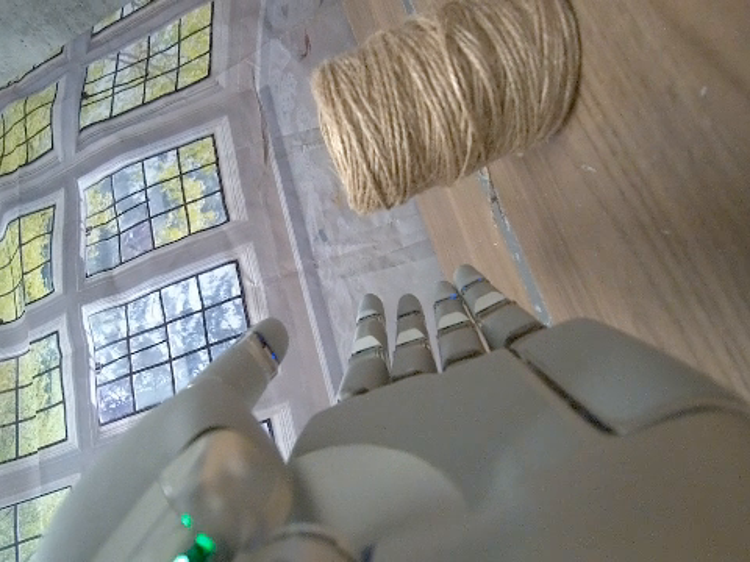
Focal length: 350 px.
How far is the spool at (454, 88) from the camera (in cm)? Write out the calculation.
Actual size ≈ 10.8 cm
Endpoints: (327, 146), (579, 33)
Size in the image = √((579 - 327)² + (146 - 33)²) = 276 px
Distance from the camera = focal length × actual size / size in the image = 350 × 10.8 / 276 = 13.7 cm
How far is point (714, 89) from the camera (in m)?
0.098
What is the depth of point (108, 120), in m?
0.662
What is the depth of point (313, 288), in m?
0.530
